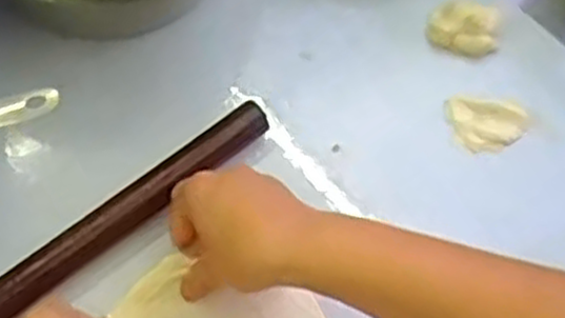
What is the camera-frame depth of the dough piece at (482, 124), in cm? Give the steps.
Opposite edges: (444, 111), (531, 123)
Physical size parallel to the image plane ~ 6.5 cm
Size in the image = sqrt((531 - 444)**2 + (123 - 111)**2) = 88 px
Focal length ~ 800 px
Depth = focal length * physical size / size in the image = 800 * 6.5 / 88 = 59.1 cm
